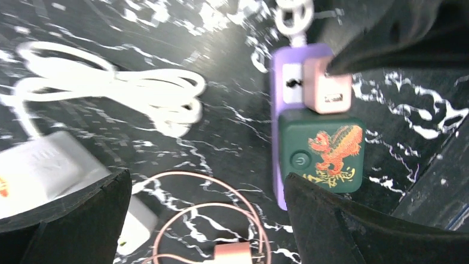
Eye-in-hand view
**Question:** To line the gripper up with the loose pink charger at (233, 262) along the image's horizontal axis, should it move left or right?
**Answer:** right

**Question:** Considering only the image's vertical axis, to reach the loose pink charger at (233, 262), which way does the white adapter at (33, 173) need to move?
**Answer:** down

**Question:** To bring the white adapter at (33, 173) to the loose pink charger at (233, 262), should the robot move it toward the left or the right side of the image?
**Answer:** right

